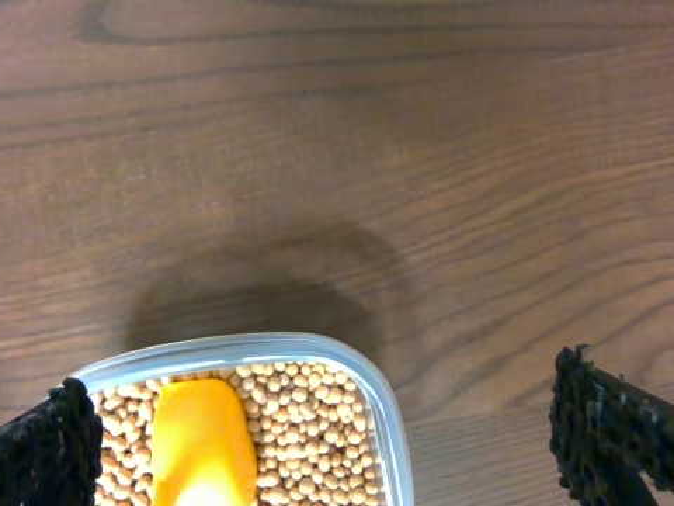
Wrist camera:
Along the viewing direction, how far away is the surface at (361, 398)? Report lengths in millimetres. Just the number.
213

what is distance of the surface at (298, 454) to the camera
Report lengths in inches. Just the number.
8.2

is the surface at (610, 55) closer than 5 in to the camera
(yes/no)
No.

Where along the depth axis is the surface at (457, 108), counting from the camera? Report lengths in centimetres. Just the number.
26.1

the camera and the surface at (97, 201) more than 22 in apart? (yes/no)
No.

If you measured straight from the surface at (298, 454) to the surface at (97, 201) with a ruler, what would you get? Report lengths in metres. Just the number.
0.175

